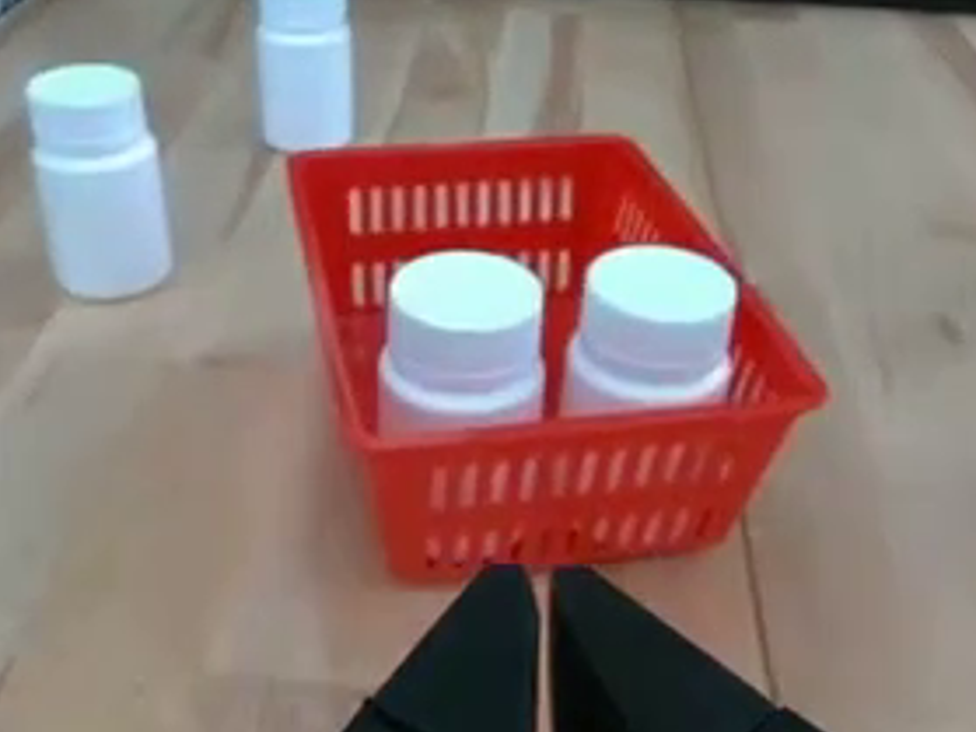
Q1. How wide should I open the fingers to get around the bottle near column 99, row 180?
[1] 0.038 metres
[2] 0.071 metres
[3] 0.020 metres
[4] 0.135 metres
A1. 1

Q2. 0.02 metres of clearance, enough for the cap near column 85, row 99?
[1] Yes
[2] No
A2. 2

Q3. Quick one: depth of the cap near column 85, row 99?
[1] 0.645 metres
[2] 0.107 metres
[3] 0.195 metres
[4] 0.354 metres
A3. 4

